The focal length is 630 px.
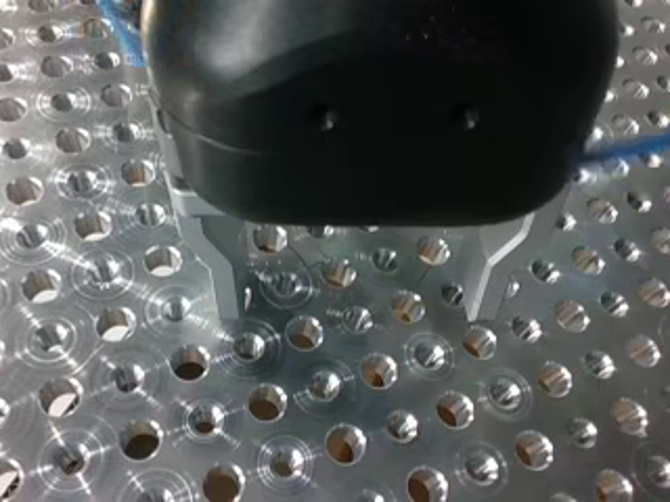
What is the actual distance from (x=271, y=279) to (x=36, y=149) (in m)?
0.07

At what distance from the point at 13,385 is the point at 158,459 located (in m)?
0.04

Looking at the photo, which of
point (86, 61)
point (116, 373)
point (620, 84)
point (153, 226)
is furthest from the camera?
point (620, 84)

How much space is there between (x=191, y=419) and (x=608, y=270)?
12.1cm

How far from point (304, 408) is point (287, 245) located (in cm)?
4.4

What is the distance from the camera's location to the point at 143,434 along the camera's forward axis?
13.9 centimetres

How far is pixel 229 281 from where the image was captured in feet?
0.46

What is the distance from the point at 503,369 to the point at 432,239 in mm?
40

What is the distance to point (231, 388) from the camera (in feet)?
0.47

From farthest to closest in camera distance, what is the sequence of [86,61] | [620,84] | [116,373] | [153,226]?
[620,84]
[86,61]
[153,226]
[116,373]

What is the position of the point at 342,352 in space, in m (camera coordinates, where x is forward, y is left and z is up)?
(0.154, -0.002, -0.025)

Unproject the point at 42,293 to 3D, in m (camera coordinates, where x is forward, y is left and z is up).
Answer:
(0.150, 0.070, -0.010)

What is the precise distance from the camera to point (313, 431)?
14.3cm

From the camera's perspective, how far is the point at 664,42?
0.24 metres

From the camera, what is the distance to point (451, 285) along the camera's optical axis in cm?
17.1

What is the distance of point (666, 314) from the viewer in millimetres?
178

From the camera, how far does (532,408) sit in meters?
0.16

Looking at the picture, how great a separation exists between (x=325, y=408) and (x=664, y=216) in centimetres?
12.3

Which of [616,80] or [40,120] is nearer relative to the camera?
[40,120]

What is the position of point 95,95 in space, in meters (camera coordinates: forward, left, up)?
(0.182, 0.069, 0.045)

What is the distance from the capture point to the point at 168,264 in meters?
0.16

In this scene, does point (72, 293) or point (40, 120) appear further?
point (40, 120)

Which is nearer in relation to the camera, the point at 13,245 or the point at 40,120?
the point at 13,245
